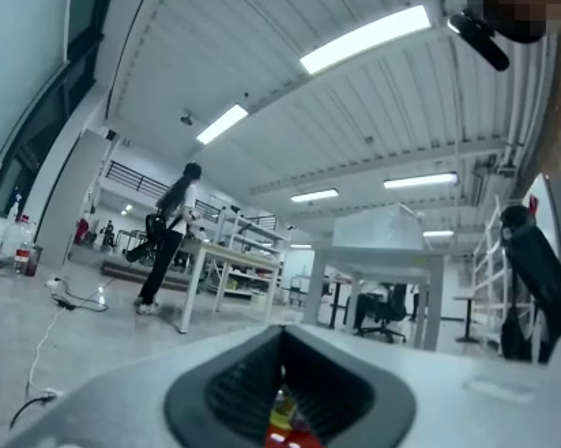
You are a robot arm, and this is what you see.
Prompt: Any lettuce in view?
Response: No

